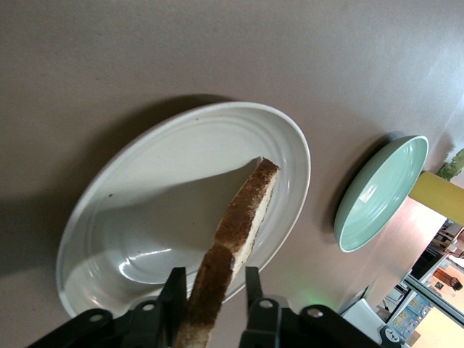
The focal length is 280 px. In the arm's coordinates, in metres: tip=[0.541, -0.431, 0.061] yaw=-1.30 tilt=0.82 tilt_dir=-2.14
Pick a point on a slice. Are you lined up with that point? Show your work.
Slice: at (243, 214)
Spot straight below the gripper: (174, 226)
Error right in the image ≈ 0.033 m
Error up in the image ≈ 0.023 m
Image right, in the arm's axes = (cos(yaw), sin(yaw)) = (cos(-1.30), sin(-1.30)) = (0.267, -0.964)
Image up, in the arm's axes = (-sin(yaw), cos(yaw)) = (0.964, 0.267)
Move = error right × image right + error up × image up = 0.033 × (0.267, -0.964) + 0.023 × (0.964, 0.267) = (0.031, -0.026) m
Target = tip + move = (0.541, -0.431) + (0.031, -0.026) = (0.572, -0.457) m
Length of the move = √(0.031² + (-0.026)²) = 0.040 m
Lined up (within 0.02 m)? 0.040 ≥ 0.02, so no
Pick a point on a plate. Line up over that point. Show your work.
Plate: at (167, 181)
Spot straight below the gripper: (174, 226)
Error right in the image ≈ 0.003 m
Error up in the image ≈ 0.038 m
Image right, in the arm's axes = (cos(yaw), sin(yaw)) = (cos(-1.30), sin(-1.30)) = (0.267, -0.964)
Image up, in the arm's axes = (-sin(yaw), cos(yaw)) = (0.964, 0.267)
Move = error right × image right + error up × image up = 0.003 × (0.267, -0.964) + 0.038 × (0.964, 0.267) = (0.037, 0.007) m
Target = tip + move = (0.541, -0.431) + (0.037, 0.007) = (0.578, -0.424) m
Length of the move = √(0.037² + 0.007²) = 0.038 m
Lined up to begin with (within 0.02 m)? 0.038 ≥ 0.02, so no
